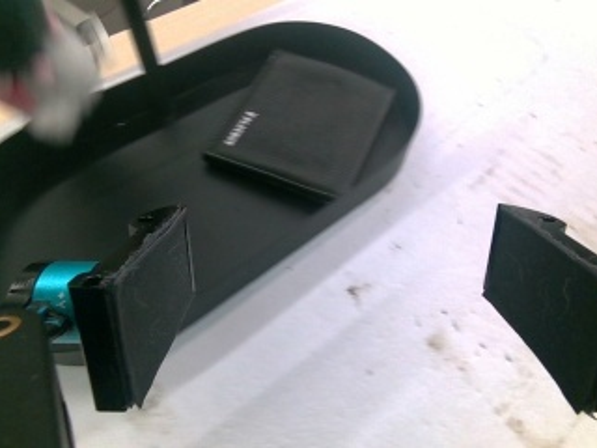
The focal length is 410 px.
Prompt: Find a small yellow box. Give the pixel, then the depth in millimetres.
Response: I can't answer that: there isn't a small yellow box in the photo.

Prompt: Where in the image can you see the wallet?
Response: (305, 120)

